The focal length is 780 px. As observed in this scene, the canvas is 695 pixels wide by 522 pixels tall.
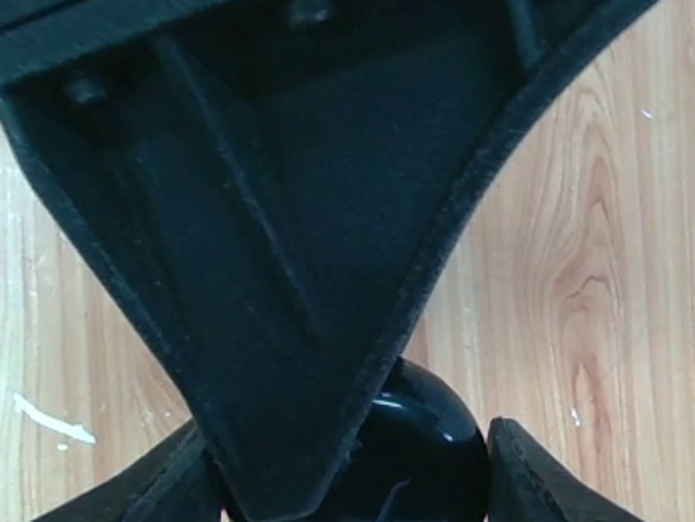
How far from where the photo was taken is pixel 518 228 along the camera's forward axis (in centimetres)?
37.9

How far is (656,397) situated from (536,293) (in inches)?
3.58

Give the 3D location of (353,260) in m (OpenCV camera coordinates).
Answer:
(0.001, 0.000, 0.103)

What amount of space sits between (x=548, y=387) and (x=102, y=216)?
0.311 metres

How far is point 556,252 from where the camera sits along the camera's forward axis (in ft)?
1.263

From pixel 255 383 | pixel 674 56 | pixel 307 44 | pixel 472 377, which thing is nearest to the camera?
pixel 307 44

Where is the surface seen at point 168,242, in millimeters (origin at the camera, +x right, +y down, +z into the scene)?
(-24, -2, 106)

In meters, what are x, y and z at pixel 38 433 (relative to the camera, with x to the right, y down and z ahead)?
(-0.120, 0.067, 0.301)

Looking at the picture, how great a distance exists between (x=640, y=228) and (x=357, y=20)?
34.7cm

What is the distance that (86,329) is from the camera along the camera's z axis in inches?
12.26

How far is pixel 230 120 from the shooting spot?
0.313ft

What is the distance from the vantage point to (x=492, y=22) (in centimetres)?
8.8

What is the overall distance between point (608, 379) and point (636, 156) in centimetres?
11.9

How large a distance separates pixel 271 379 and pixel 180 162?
33 mm

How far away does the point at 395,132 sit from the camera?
96 mm

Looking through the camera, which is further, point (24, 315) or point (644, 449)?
point (644, 449)

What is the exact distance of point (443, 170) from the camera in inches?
3.79

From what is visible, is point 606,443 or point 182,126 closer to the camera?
point 182,126

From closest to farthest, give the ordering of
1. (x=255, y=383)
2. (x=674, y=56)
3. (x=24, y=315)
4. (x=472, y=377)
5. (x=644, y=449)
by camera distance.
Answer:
(x=255, y=383) → (x=24, y=315) → (x=472, y=377) → (x=644, y=449) → (x=674, y=56)

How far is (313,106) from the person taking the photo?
0.315 ft

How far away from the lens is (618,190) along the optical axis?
401 mm

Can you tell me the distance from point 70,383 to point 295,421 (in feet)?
0.718

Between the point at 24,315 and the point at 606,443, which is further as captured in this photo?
the point at 606,443
